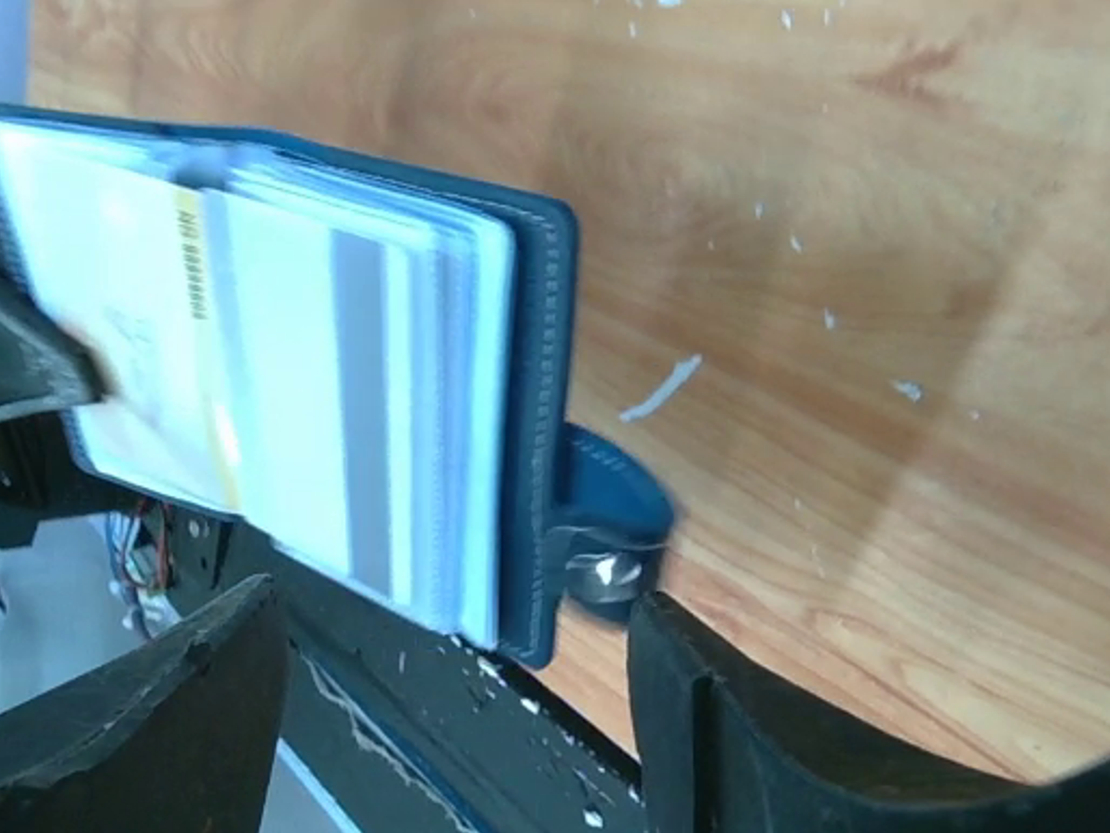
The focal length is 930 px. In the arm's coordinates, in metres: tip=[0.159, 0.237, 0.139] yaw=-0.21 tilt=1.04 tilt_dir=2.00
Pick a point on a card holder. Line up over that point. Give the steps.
Card holder: pixel (586, 519)
Going straight down, the gripper lands at: (826, 517)
Gap right in the picture ~ -0.010 m
Gap up in the picture ~ 0.007 m
Picture right, in the arm's axes = (cos(yaw), sin(yaw)) = (cos(-0.21), sin(-0.21)) = (0.978, -0.208)
Picture up, in the arm's axes = (-sin(yaw), cos(yaw)) = (0.208, 0.978)
Move = gap right * picture right + gap up * picture up = -0.010 * (0.978, -0.208) + 0.007 * (0.208, 0.978) = (-0.008, 0.009) m
Goal = tip + move = (0.159, 0.237) + (-0.008, 0.009) = (0.151, 0.246) m
Distance to move = sqrt((-0.008)**2 + 0.009**2) = 0.012 m
Already lined up (within 0.02 m)? 0.012 < 0.02, so yes
